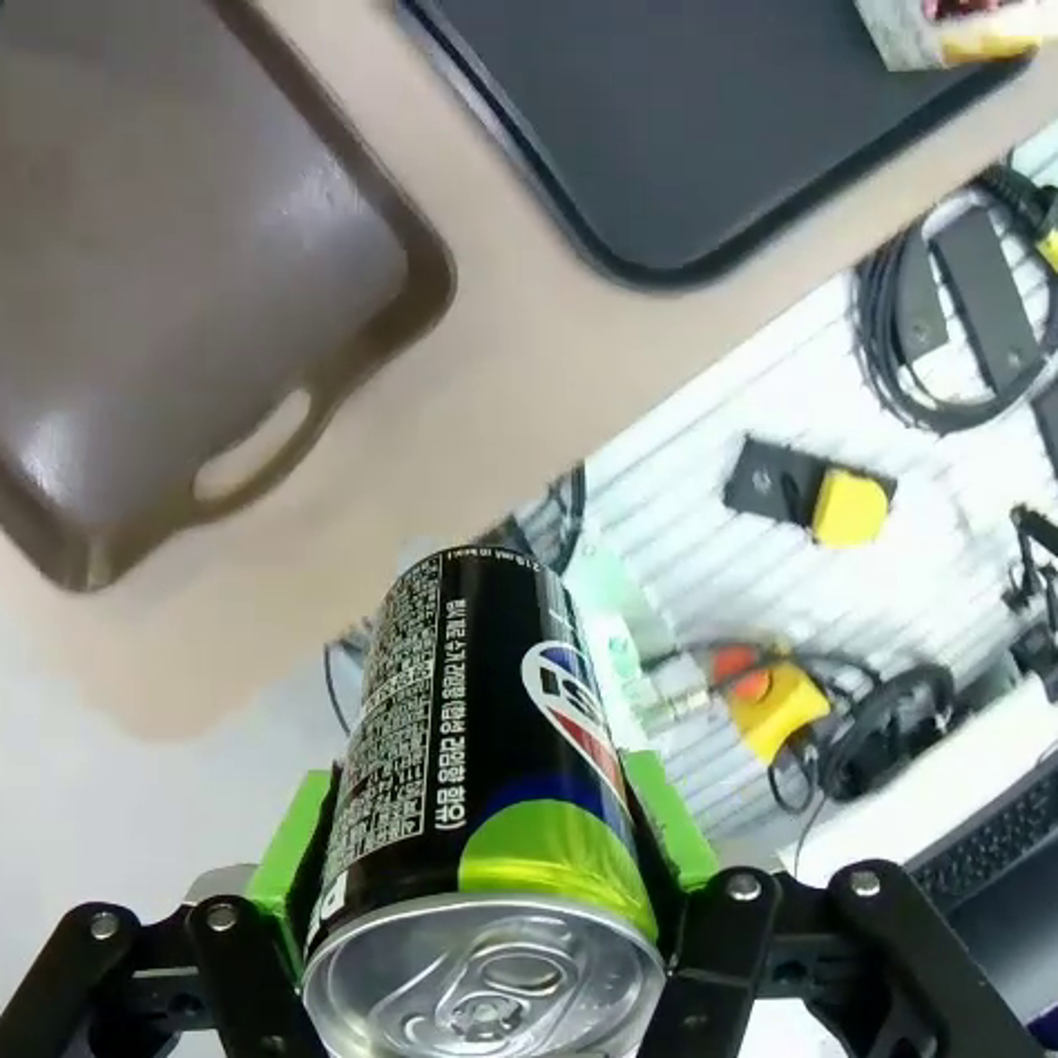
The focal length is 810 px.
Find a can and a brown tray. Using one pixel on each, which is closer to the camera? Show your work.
Can: at (485, 927), depth ≈ 9.0 cm
Brown tray: at (94, 228), depth ≈ 35.5 cm
Depths: 9.0 < 35.5
Answer: can
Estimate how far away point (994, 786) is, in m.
0.735
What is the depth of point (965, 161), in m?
0.364
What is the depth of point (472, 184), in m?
0.364
